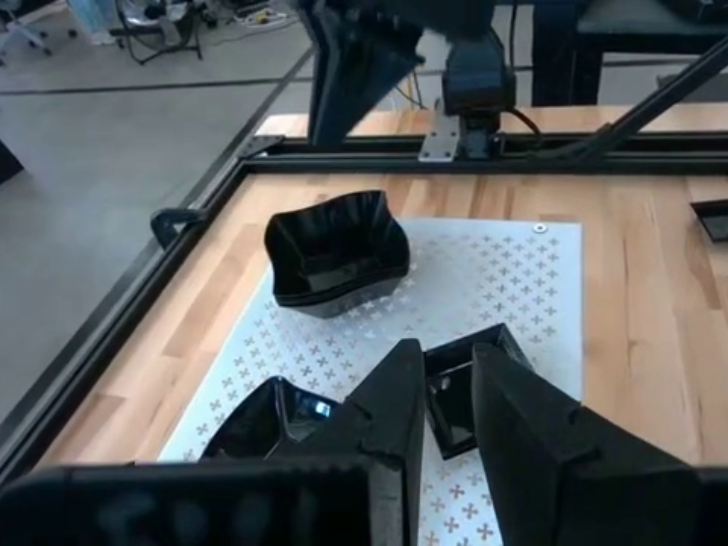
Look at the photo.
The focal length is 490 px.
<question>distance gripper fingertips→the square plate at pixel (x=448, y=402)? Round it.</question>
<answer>16 centimetres</answer>
